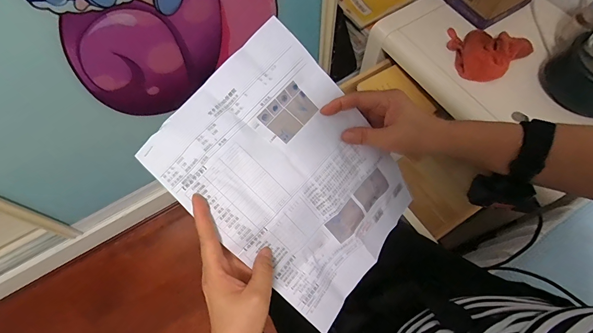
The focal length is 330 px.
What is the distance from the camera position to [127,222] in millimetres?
1053

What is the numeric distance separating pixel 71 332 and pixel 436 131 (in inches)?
44.49

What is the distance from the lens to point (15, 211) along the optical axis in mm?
759

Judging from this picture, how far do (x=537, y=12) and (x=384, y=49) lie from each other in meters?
0.423

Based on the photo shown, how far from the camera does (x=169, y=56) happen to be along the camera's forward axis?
0.699 meters

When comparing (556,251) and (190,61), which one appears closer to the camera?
(556,251)

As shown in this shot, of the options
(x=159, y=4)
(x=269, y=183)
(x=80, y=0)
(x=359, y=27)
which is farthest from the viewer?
(x=359, y=27)

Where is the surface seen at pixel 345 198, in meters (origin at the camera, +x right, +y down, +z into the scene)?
(0.055, 0.037, 0.373)

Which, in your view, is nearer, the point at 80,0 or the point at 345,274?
the point at 345,274

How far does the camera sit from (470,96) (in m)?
0.735

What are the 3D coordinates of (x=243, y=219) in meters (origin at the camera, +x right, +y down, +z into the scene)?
(-0.053, 0.054, 0.327)

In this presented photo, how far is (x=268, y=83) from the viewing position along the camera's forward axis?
1.132 ft

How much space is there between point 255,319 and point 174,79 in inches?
24.60

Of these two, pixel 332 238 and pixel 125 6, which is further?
pixel 125 6

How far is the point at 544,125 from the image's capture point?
0.335 metres

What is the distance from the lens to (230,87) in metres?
0.341

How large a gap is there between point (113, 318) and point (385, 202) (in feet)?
3.152

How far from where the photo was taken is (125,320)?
38.20 inches

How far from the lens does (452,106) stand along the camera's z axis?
2.464ft

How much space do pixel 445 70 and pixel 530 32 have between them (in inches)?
10.04

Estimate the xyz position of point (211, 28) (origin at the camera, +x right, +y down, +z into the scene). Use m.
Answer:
(-0.183, -0.296, 0.703)

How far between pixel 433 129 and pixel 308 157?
135mm

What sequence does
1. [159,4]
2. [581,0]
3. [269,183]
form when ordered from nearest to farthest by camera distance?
[269,183] < [159,4] < [581,0]
